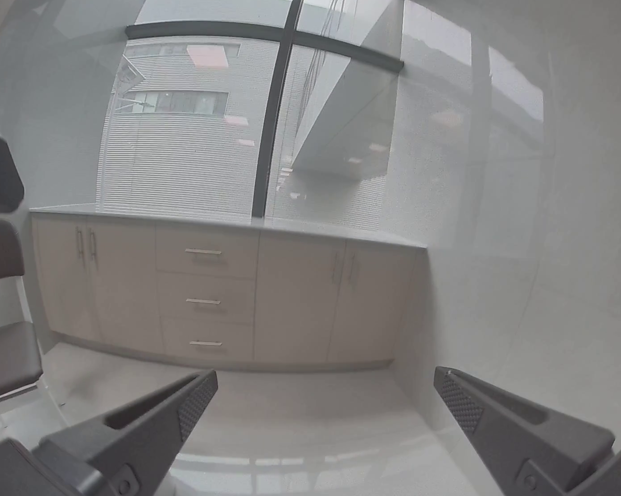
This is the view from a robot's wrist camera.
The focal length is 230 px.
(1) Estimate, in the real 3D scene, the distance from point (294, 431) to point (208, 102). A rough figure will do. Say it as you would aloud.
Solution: One hundred seventy-eight centimetres
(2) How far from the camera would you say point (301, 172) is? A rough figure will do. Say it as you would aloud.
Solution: One hundred thirty-eight centimetres
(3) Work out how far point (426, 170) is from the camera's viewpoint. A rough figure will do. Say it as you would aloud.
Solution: One hundred five centimetres
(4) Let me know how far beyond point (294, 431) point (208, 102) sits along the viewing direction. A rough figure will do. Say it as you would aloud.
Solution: Forty-two centimetres
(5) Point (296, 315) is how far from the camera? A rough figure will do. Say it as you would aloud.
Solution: One hundred three centimetres
